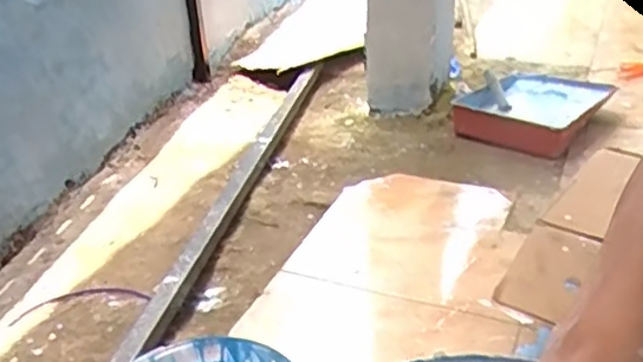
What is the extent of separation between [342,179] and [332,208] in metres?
0.12

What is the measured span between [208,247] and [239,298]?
108mm

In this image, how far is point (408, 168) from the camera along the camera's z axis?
149.6 centimetres

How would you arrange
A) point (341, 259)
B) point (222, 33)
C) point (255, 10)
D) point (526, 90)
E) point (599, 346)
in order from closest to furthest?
point (599, 346) → point (341, 259) → point (526, 90) → point (222, 33) → point (255, 10)

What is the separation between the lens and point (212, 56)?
212.4 cm

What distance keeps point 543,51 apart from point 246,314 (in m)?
1.59

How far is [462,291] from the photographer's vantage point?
1171 millimetres

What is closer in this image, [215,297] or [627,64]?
[215,297]

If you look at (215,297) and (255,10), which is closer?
(215,297)

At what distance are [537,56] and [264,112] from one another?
37.02 inches

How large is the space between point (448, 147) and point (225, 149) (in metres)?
0.56

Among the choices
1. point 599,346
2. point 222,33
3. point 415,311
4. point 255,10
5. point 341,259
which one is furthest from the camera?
point 255,10

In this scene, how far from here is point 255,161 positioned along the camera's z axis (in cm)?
146.1

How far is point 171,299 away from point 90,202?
1.533 ft

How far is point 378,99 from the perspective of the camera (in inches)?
68.00

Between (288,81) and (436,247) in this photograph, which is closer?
(436,247)

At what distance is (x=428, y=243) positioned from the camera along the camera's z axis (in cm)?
125.4

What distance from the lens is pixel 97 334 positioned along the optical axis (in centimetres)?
107.7

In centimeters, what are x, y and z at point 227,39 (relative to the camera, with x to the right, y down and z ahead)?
(-30.0, -45.1, 221.8)

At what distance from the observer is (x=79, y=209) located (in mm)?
1402

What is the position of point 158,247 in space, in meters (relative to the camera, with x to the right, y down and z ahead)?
(-0.304, 0.125, 1.301)

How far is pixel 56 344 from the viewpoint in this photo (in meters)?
1.05

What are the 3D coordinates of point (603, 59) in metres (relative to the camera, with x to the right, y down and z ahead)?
(0.805, -0.346, 1.986)
